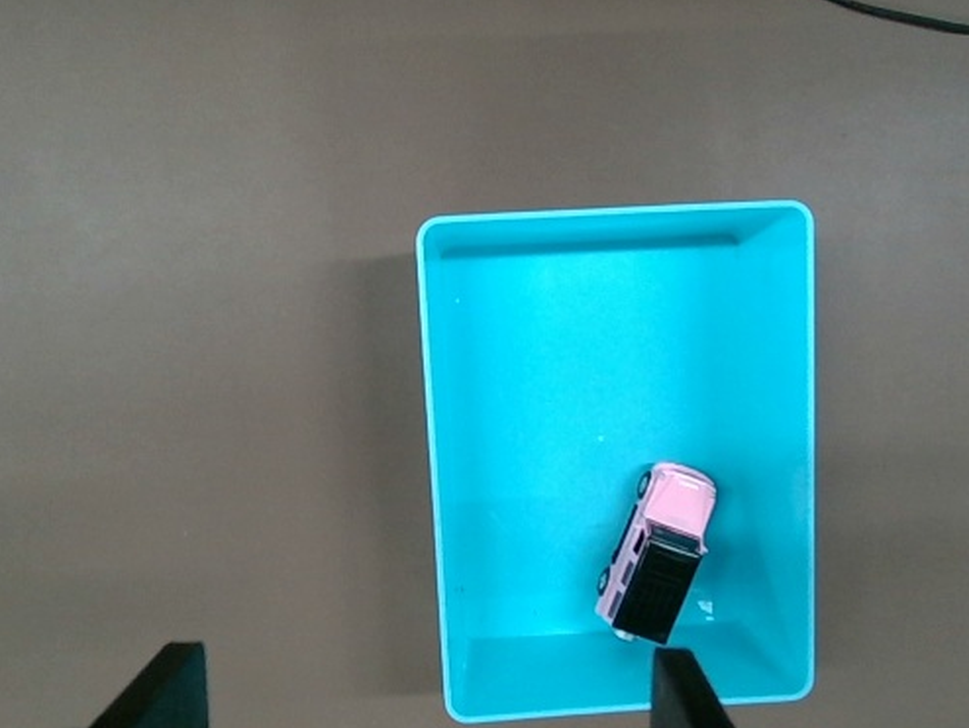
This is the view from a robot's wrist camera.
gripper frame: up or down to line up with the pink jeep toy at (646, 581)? Down.
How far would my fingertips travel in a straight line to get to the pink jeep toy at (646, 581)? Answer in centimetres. Approximately 37.6 cm.
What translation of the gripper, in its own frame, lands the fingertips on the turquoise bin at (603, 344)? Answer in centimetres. Right by 9.9 cm, then up by 4.6 cm, then forward by 39.6 cm.
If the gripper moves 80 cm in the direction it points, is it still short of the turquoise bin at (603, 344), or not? No.
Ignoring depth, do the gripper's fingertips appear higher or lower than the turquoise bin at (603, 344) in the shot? Lower.
